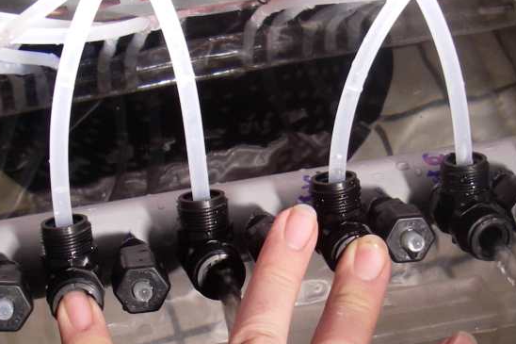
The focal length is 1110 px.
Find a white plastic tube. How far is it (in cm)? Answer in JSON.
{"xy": [85, 22], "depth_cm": 49.3}
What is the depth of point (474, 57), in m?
0.831
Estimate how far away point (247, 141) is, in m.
0.762
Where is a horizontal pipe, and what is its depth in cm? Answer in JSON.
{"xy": [286, 193], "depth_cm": 56.7}
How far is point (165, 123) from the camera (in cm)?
76.4
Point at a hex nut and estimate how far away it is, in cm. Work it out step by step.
Location: (139, 278)
Endpoints: (129, 237), (147, 312)
Apparent size = √((147 − 129)² + (312 − 237)²) = 77 px
True size ≈ 3.6 cm
Depth = focal length × true size ÷ apparent size = 1110 × 3.6 ÷ 77 = 51.9 cm
